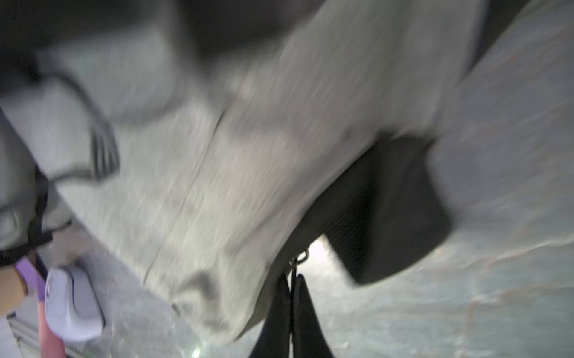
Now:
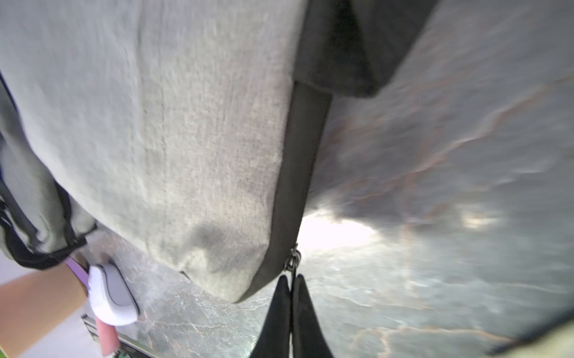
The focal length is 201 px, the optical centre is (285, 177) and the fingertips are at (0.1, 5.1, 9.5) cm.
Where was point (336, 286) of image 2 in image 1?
[379, 341]
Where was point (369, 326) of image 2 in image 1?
out of view
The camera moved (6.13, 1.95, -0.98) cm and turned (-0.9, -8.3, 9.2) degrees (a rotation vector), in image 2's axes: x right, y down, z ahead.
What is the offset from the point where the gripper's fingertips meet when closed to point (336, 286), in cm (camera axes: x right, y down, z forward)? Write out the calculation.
In image 1: (379, 341)
Lens distortion: small
Corrected for the turn = (379, 341) rotated by (0.9, 8.3, -9.2) degrees = (444, 330)
Parallax in x = 444 - 336 = 108 px
Pixels from centre = 444 - 285 = 159 px
Depth = (focal length × move right - pixels from centre × move ahead) / parallax = (201 × 6.13 - 159 × (-0.98)) / 108 = (1232.13 - (-155.82)) / 108 = 1387.95 / 108 = 12.9 cm
Right of the camera ≈ 3.3 cm
Down from the camera ≈ 6.6 cm
Offset = (right, down, depth) - fingertips = (3.3, 6.6, 12.9) - (0.1, 5.1, 9.5) = (3.2, 1.5, 3.4) cm
Between the fingers? no
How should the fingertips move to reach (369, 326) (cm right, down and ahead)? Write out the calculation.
In image 1: out of view, so can't triangulate
Depth ≈ 12.9 cm
Right of the camera ≈ 5.4 cm
Down from the camera ≈ 9.0 cm
Offset = (right, down, depth) - fingertips = (5.4, 9.0, 12.9) - (0.1, 5.1, 9.5) = (5.3, 3.9, 3.4) cm
Between the fingers? no
